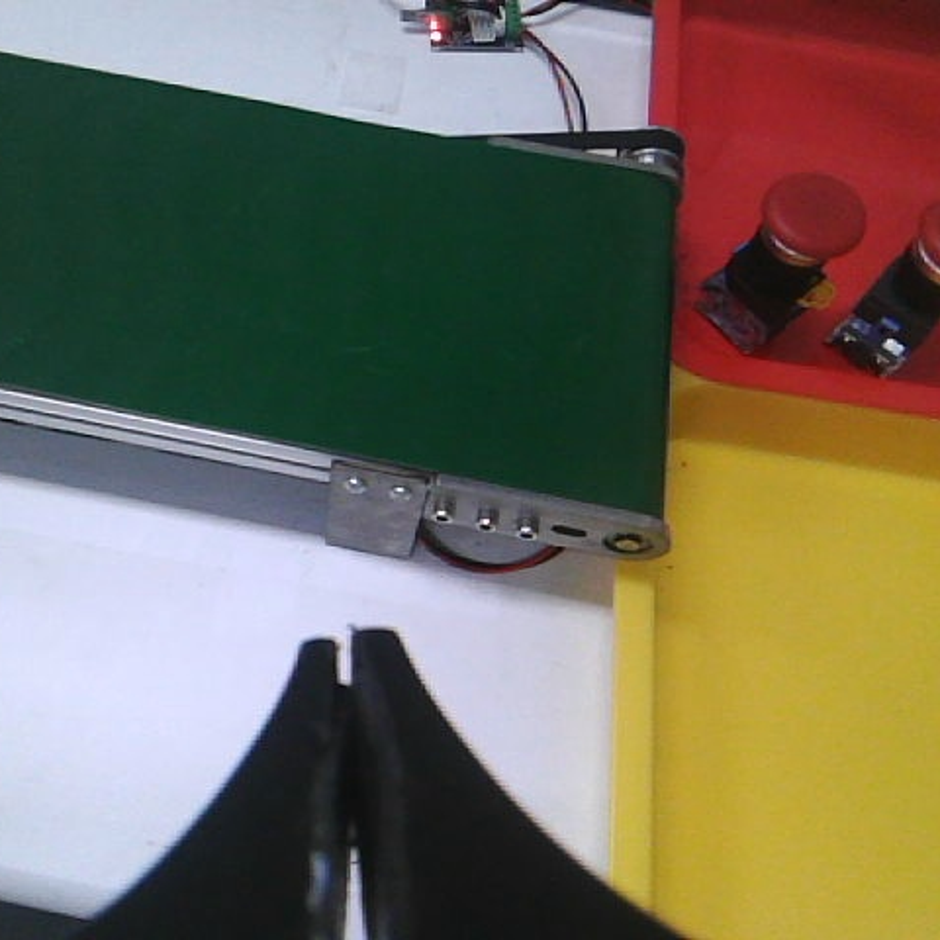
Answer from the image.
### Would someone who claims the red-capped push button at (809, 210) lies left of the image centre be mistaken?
yes

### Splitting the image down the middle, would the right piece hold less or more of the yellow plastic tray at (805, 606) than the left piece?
more

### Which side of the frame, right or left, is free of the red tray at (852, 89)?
left

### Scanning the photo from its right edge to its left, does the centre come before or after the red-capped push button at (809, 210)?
after

